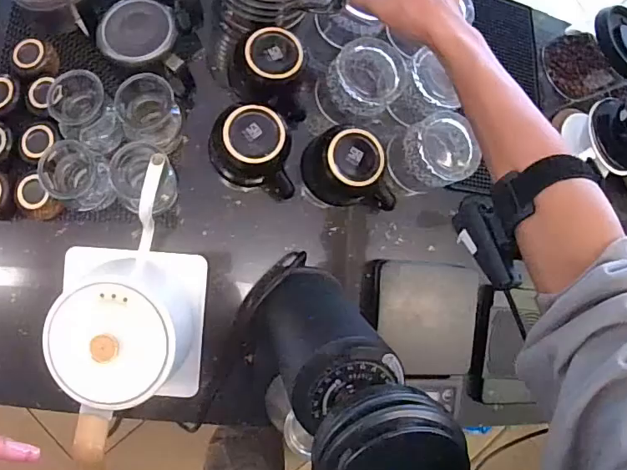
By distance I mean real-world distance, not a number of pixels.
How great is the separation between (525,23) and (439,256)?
39.2cm

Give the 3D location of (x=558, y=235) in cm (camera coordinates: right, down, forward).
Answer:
(16.1, -0.4, 31.2)

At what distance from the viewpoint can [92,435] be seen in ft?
1.125

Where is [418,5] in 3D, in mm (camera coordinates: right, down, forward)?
(101, -211, 434)

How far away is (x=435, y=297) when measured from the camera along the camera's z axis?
0.606 meters

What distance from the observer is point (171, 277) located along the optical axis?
49.0 centimetres

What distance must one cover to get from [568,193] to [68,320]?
1.167ft

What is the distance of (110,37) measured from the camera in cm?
44.9

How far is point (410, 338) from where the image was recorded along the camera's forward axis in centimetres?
60.3

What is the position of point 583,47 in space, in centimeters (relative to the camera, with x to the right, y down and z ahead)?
(41.3, -29.1, 66.7)

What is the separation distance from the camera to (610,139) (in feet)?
1.982

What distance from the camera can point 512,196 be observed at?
341 millimetres

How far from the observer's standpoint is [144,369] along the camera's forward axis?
1.150 feet

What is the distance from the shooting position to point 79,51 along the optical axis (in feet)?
1.735
